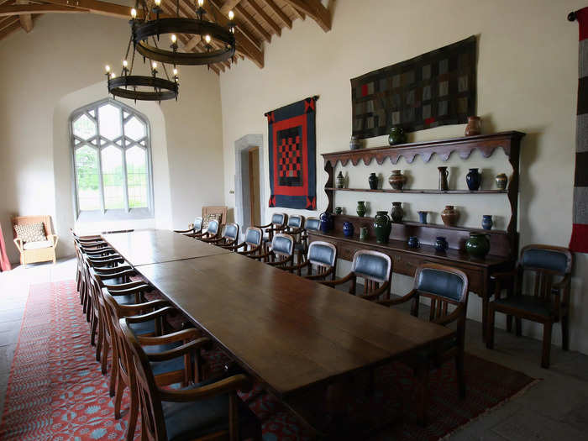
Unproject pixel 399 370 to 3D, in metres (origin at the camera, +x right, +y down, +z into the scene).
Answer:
(0.78, 1.10, 2.64)

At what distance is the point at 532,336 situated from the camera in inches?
123

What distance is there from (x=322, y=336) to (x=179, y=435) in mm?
696

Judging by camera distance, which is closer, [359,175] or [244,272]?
[244,272]

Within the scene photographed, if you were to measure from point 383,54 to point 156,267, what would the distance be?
3.61 metres

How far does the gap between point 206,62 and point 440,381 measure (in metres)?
3.26

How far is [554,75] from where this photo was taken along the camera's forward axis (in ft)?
9.60

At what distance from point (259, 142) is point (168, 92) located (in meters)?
2.86

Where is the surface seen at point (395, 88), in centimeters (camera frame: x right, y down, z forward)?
(121, -157, 427)

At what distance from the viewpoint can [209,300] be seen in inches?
85.0

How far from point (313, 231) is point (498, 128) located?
260 centimetres

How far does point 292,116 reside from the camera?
610 centimetres

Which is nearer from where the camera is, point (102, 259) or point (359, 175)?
point (102, 259)

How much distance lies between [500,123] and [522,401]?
236cm

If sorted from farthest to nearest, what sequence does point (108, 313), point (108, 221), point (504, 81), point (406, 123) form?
point (108, 221) → point (406, 123) → point (504, 81) → point (108, 313)

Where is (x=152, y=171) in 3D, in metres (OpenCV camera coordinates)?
(-3.43, -1.18, 8.66)

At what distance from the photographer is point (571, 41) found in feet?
9.23

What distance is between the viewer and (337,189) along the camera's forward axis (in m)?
5.08

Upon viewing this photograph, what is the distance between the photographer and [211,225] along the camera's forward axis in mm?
5547

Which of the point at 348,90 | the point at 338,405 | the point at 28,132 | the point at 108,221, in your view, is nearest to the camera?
the point at 338,405

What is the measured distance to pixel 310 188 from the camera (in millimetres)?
5801

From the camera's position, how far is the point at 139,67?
297 inches

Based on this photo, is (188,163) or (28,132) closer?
(28,132)
